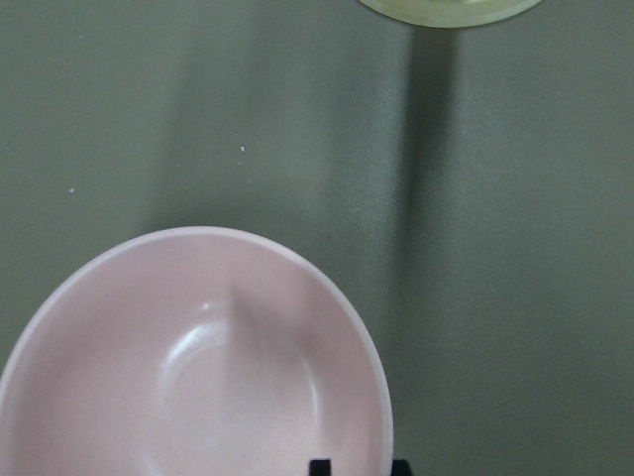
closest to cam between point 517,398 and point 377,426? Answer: point 377,426
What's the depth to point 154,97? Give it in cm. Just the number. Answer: 24.9
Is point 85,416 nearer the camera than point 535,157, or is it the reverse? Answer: point 85,416
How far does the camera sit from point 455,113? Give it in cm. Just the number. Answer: 23.0
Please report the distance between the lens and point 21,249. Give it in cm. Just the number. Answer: 23.2
